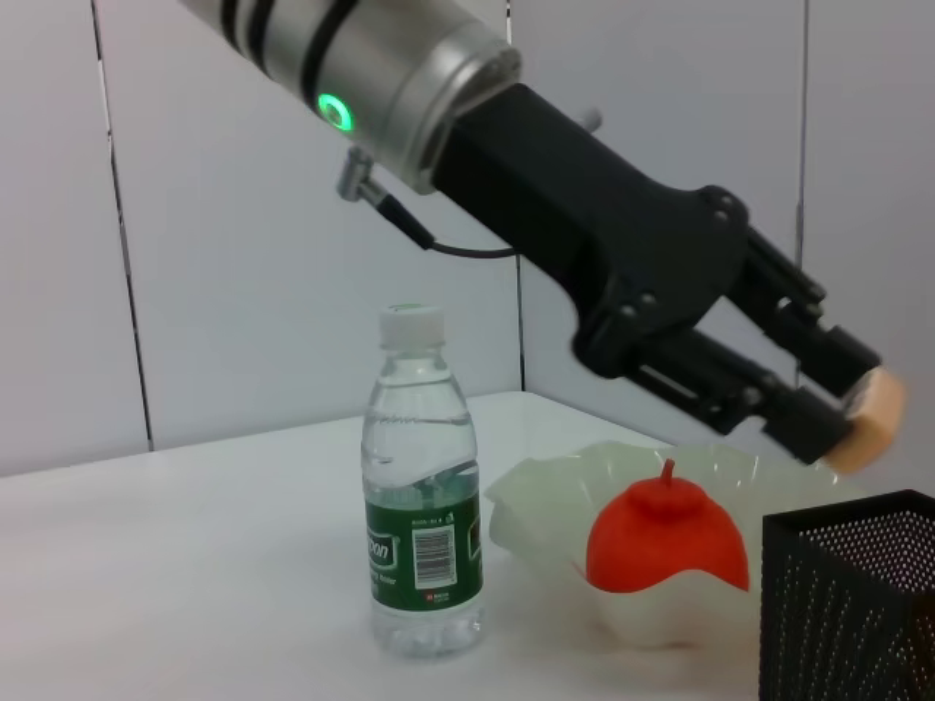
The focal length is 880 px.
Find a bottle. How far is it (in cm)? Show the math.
Location: (420, 441)
Endpoints: (415, 305), (426, 657)
Size in the image = sqrt((426 - 415)^2 + (657 - 305)^2) = 352 px
True size ≈ 18.0 cm
Distance = focal length * true size / size in the image = 880 * 18.0 / 352 = 45.0 cm
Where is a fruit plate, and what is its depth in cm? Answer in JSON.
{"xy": [550, 503], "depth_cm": 55.5}
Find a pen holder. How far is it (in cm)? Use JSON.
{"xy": [849, 568], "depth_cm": 28.9}
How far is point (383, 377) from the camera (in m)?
0.439
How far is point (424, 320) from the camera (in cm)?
42.7
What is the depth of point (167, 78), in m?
0.804
